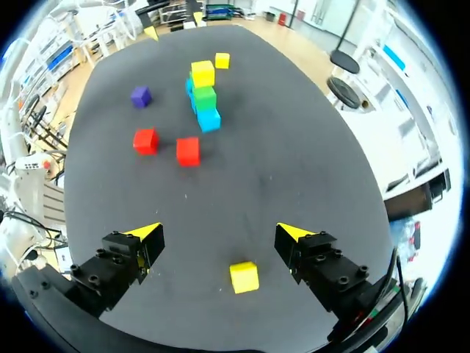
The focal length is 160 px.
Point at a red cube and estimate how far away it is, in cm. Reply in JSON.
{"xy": [188, 154], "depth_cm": 20.2}
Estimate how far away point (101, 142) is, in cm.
23.6
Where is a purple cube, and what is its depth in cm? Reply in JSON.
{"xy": [141, 97], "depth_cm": 24.2}
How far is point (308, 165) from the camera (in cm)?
24.0
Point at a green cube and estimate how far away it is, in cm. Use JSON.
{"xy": [204, 95], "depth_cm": 20.3}
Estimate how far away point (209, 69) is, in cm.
18.6
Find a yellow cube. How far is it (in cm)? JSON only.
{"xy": [244, 273], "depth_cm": 15.1}
